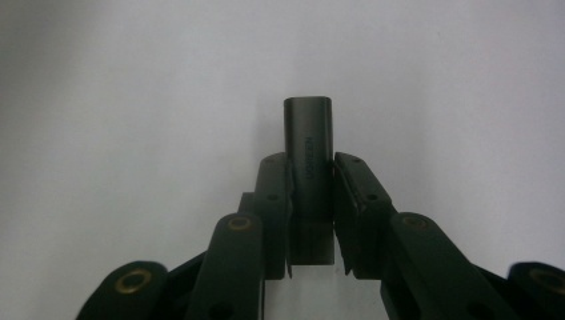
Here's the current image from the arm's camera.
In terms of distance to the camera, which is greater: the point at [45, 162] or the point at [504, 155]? Comparing the point at [45, 162] with the point at [504, 155], the object at greater depth is the point at [504, 155].
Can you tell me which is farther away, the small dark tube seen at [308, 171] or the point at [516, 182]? Of the small dark tube seen at [308, 171] and the point at [516, 182], the more distant from the viewpoint is the point at [516, 182].
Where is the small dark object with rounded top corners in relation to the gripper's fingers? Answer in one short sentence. It is between the two gripper fingers.
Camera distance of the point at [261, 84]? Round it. The point at [261, 84] sits 14 cm from the camera.
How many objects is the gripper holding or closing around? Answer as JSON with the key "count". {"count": 1}
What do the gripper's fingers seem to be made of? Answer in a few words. Dark, hard plastic
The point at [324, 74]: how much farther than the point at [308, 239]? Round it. Compared with the point at [308, 239], the point at [324, 74] is farther from the lens by 5 cm.
